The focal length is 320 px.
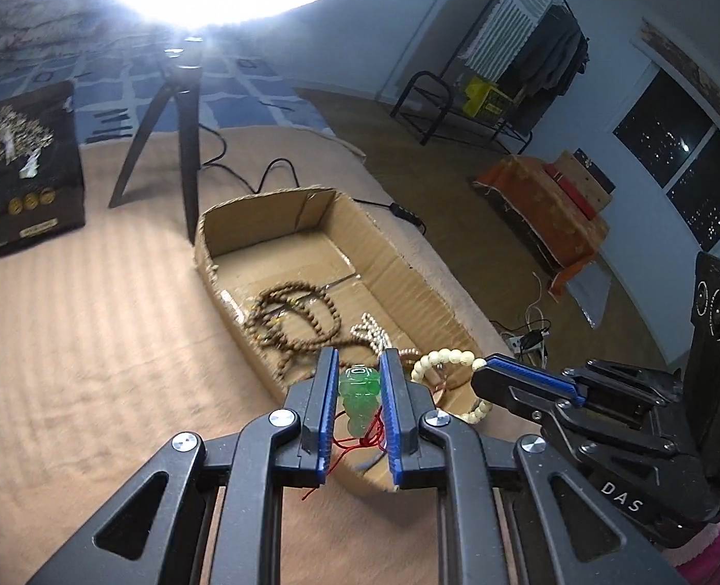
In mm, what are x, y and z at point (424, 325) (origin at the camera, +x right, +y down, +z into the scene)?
(66, 34, 323)

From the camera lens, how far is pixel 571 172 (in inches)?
55.92

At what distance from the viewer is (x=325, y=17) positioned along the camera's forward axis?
118.2 cm

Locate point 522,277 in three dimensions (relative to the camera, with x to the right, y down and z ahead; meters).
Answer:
(0.716, -0.060, 1.269)

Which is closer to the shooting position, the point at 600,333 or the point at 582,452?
the point at 582,452

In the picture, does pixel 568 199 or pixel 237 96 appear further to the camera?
pixel 568 199

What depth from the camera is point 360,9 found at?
1.213m

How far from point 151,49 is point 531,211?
1.703 m

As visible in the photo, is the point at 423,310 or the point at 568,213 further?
the point at 568,213

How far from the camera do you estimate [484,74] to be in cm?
153.5

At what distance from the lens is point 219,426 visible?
20.9 centimetres

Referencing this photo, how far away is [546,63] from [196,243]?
234.0 centimetres

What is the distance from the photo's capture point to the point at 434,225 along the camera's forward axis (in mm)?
1193

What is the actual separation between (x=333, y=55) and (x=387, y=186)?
980 mm

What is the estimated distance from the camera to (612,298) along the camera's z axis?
1822 mm

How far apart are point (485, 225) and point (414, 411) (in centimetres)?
147.6

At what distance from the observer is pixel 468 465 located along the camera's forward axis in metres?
0.063

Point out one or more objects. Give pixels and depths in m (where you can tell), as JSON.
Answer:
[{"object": "tan blanket", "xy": [72, 338]}, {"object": "green pendant", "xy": [358, 398], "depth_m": 0.122}, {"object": "dark printed bag", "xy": [5, 178]}]
